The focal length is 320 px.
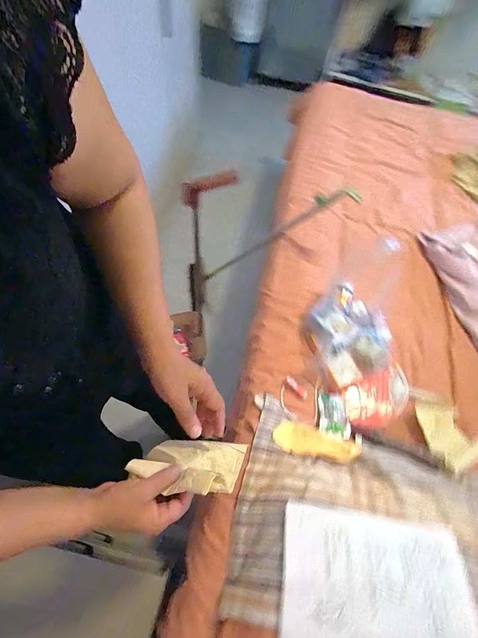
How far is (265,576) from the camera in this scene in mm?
485

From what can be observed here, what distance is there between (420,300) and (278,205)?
0.836m

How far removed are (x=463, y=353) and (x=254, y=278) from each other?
0.847m

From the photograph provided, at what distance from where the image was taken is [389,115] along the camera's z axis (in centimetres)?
159.2

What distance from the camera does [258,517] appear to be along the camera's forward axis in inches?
22.23

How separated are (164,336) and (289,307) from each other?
0.587m

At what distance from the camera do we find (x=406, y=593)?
17.90 inches

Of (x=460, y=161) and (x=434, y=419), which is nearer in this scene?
(x=434, y=419)

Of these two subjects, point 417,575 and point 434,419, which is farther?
point 434,419

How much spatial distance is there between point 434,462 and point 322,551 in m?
0.351

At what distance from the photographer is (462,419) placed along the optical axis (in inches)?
35.35

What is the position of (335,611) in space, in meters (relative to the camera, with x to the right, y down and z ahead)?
(0.146, 0.441, 0.438)

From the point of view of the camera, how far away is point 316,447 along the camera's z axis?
0.661 meters

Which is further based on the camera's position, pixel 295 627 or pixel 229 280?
pixel 229 280

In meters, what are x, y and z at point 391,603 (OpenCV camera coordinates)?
(0.232, 0.435, 0.446)

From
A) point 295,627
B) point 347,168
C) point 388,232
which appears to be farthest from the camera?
point 347,168

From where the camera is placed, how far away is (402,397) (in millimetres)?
808

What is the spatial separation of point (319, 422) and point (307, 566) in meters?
0.312

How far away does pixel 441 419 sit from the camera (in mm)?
761

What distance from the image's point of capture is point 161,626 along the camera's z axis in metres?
0.523

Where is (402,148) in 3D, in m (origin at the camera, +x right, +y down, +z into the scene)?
(0.682, -0.700, 1.435)

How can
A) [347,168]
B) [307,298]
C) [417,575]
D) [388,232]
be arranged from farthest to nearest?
1. [347,168]
2. [388,232]
3. [307,298]
4. [417,575]

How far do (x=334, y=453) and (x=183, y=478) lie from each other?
0.403 metres
